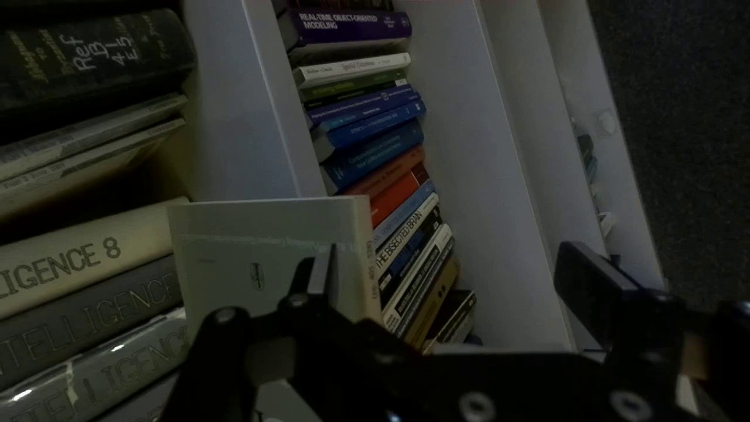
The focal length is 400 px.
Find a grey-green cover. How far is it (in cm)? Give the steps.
Location: (66, 326)
Edges: (72, 293), (96, 344)
Size in the image = √((96 - 72)² + (344 - 293)²) = 56 px
True size ≈ 3.7 cm
Distance from the camera = focal length × true size / size in the image = 400 × 3.7 / 56 = 26.4 cm
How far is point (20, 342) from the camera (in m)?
0.24
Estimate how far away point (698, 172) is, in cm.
107.4
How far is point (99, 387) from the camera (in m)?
0.26
